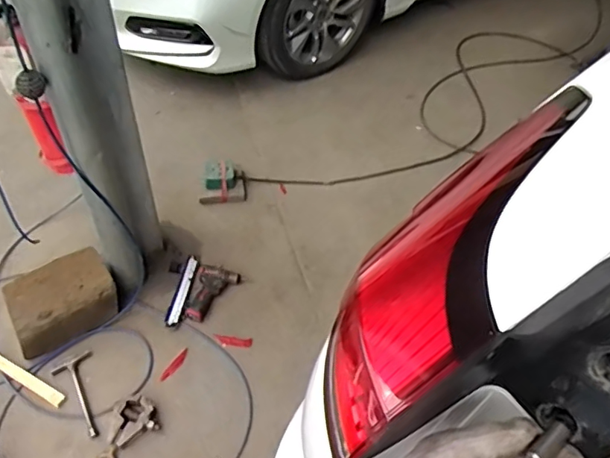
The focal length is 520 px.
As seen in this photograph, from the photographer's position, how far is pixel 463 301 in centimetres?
32.7

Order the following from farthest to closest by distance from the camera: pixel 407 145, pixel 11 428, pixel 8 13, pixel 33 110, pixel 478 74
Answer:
1. pixel 478 74
2. pixel 407 145
3. pixel 11 428
4. pixel 33 110
5. pixel 8 13

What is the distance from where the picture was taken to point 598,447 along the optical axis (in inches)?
14.87

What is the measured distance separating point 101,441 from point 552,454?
1.336 meters

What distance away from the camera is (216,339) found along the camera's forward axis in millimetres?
1633

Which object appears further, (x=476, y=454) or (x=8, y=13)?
(x=8, y=13)

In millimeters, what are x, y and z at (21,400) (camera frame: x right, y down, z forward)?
(-823, 498, 1468)

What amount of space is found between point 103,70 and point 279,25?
115.9cm

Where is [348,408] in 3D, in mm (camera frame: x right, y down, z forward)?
(32, 132, 390)

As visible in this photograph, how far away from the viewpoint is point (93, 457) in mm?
1376

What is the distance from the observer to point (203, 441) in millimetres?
1456

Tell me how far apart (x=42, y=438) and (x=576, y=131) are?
1.514 metres

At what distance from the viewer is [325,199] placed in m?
1.950

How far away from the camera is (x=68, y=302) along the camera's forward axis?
1487 mm

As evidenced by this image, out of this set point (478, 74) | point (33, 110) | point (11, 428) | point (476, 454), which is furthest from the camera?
point (478, 74)

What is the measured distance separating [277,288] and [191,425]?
1.667 ft

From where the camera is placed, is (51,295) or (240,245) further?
(240,245)

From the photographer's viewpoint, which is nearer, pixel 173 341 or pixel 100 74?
pixel 100 74

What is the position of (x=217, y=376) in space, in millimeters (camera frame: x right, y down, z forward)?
(-262, 439, 1544)

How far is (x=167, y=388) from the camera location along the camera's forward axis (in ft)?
4.973

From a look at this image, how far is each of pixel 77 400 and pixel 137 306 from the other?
1.079 feet

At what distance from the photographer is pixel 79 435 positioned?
1422 mm

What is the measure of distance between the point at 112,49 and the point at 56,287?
71.6 centimetres
